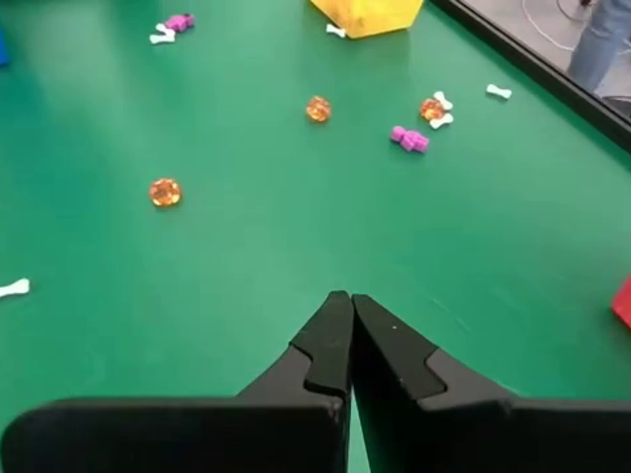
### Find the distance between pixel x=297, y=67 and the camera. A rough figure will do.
The depth is 47 centimetres.

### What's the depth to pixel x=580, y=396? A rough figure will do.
About 26 centimetres from the camera.

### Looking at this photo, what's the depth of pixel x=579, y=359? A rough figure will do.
The depth is 28 centimetres.

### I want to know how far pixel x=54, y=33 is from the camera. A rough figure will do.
It's roughly 48 centimetres from the lens.

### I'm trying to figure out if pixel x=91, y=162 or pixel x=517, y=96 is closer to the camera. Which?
Pixel x=91, y=162 is nearer the lens.

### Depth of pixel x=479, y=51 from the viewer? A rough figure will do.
Looks like 52 centimetres.

